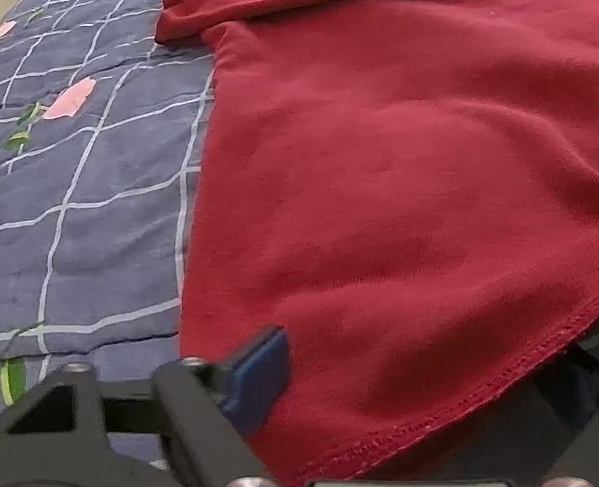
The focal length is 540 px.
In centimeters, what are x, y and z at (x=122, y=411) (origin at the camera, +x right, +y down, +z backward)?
(-3.4, 3.1, -9.4)

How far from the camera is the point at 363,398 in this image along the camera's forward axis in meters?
0.14

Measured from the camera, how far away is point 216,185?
0.23m

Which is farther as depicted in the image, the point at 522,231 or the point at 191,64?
the point at 191,64

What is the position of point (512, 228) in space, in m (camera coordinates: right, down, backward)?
(0.074, -0.005, -0.177)

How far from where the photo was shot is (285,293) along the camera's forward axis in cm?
19.1

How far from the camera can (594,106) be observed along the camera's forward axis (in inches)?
8.24

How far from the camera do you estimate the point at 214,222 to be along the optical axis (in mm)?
218

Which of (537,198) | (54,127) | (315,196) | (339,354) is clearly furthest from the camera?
(54,127)

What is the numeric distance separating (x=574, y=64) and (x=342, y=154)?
12.2 cm

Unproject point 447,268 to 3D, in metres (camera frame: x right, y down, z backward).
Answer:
(0.049, 0.009, -0.173)

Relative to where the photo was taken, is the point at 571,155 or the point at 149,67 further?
the point at 149,67

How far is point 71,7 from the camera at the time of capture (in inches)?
19.12

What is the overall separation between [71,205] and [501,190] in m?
0.20

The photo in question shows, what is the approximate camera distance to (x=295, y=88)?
0.28 m

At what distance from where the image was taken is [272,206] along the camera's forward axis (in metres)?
0.22

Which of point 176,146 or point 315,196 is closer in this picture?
point 315,196

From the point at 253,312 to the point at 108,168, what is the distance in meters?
0.13

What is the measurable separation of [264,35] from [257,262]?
185 mm

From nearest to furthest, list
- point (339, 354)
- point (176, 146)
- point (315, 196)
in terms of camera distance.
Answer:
point (339, 354), point (315, 196), point (176, 146)

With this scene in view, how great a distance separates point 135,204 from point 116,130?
0.07m

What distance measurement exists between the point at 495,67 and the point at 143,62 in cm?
24.2

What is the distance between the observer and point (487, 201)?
189mm
